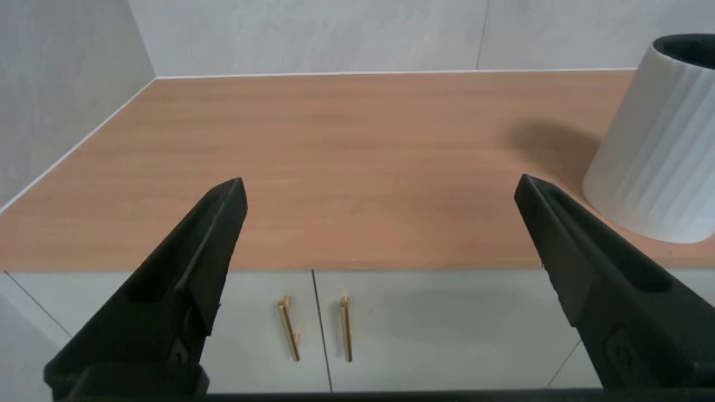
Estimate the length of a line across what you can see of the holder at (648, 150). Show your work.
Physical size ≈ 22.4 cm
Edge pixels: (648, 48), (648, 237)
Size in the image = 237 - 48 = 189 px
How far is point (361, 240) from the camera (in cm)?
44.9
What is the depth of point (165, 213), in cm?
49.7
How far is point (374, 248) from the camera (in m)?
0.439
